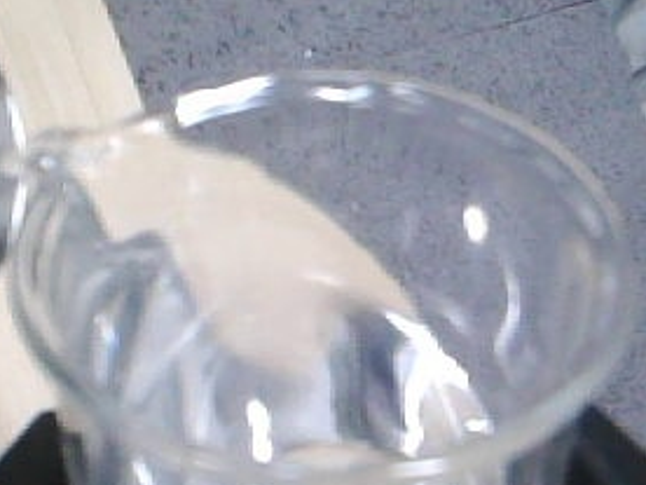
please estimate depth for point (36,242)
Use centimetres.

Point (36,242) sits about 11.3 cm away.

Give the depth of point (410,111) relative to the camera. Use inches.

Maybe 6.5 in.

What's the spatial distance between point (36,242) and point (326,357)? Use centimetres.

My estimate is 3.1 cm.

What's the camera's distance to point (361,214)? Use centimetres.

Maybe 14.1 cm.

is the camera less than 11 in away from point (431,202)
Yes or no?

yes

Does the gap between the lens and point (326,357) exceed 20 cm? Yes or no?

no

